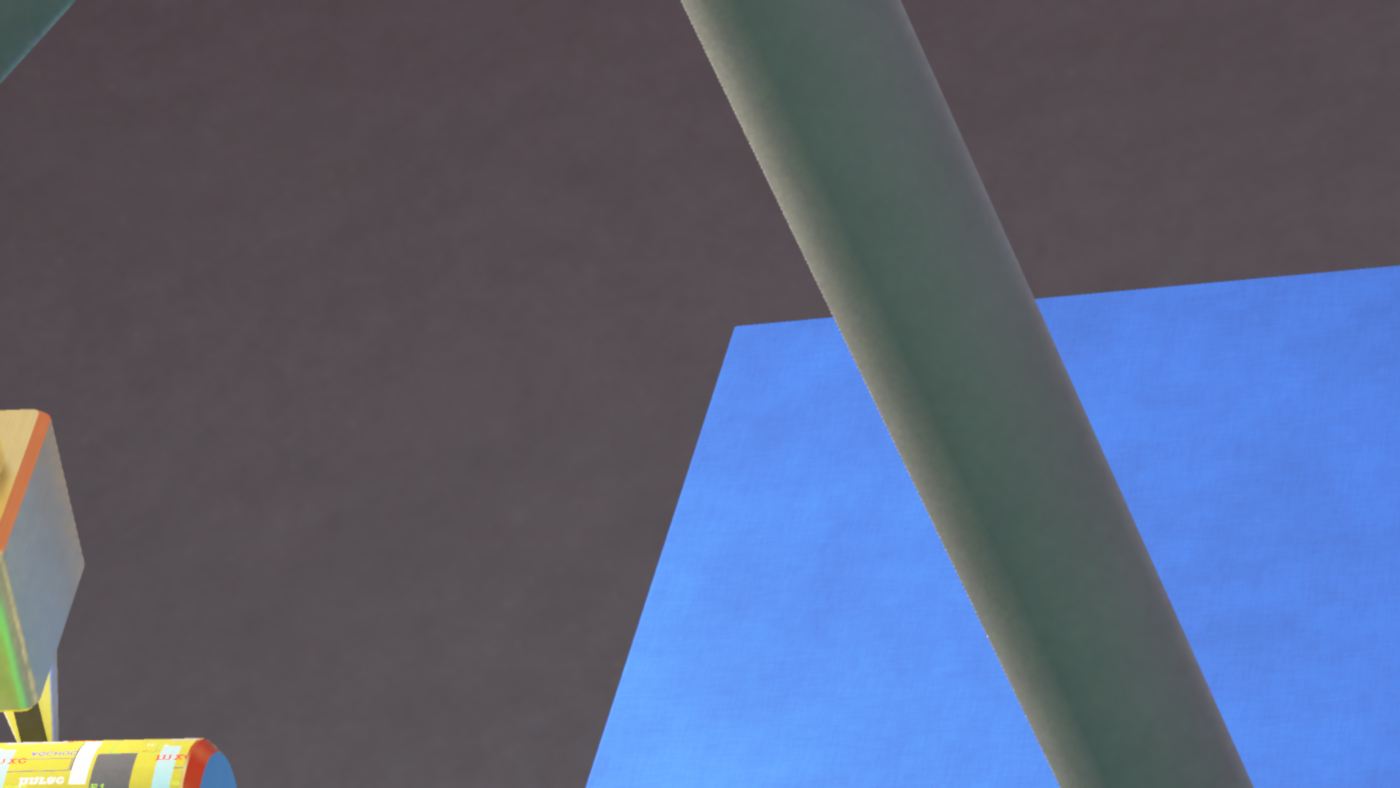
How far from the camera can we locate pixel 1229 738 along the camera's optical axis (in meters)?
1.396

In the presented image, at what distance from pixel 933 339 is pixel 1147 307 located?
2.378ft

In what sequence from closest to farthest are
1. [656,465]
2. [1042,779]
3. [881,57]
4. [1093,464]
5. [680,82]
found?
[881,57] < [1093,464] < [1042,779] < [656,465] < [680,82]

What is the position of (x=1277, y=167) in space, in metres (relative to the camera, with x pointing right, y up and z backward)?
(0.419, 0.164, -3.458)

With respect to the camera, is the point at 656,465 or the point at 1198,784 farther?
the point at 656,465

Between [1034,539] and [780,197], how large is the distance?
0.129 m

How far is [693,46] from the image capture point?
3806mm

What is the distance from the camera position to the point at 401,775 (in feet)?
10.502

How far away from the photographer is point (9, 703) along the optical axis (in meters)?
1.345

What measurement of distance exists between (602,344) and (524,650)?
1.100 feet

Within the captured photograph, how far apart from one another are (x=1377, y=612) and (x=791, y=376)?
0.322 m

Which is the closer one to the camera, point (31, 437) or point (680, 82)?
point (31, 437)

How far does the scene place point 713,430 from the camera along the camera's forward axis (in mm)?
2008

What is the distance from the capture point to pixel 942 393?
1.287 metres

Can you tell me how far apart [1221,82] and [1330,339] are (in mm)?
1642

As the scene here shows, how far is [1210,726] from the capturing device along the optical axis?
1.380m

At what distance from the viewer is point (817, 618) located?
189.2 cm

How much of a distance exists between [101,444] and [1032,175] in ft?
2.395

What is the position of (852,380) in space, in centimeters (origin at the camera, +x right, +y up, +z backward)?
(6.4, 0.6, -200.8)

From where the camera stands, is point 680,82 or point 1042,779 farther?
point 680,82

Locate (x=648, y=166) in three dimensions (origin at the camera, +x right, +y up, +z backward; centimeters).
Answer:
(-4.0, 17.6, -369.0)

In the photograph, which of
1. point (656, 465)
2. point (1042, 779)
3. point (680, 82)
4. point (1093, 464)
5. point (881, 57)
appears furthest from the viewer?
point (680, 82)

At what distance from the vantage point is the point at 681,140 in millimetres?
3706
